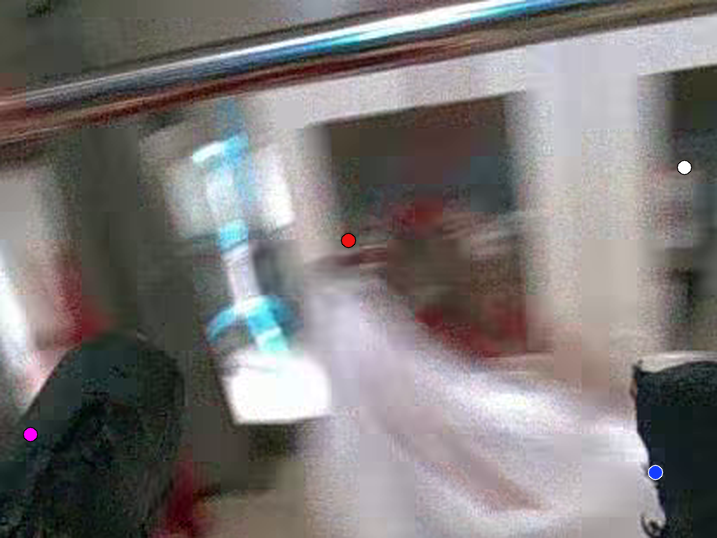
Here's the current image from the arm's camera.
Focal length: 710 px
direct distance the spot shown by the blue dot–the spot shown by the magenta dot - 0.081 m
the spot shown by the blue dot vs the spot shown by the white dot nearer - the spot shown by the blue dot
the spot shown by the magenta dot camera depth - 0.069 m
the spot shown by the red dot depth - 0.926 m
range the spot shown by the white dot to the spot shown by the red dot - 0.425 m
